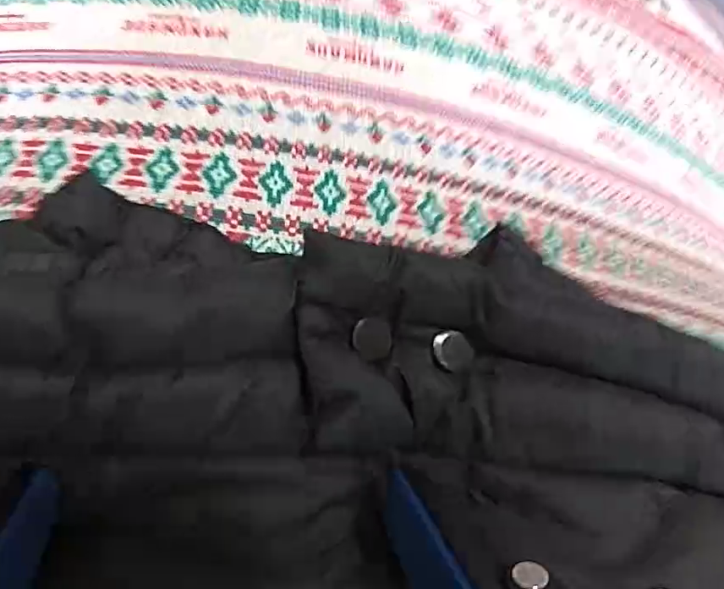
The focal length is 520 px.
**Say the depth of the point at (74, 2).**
About 0.155m

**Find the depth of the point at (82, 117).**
About 0.144m

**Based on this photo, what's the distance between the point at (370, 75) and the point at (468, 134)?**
About 0.043m

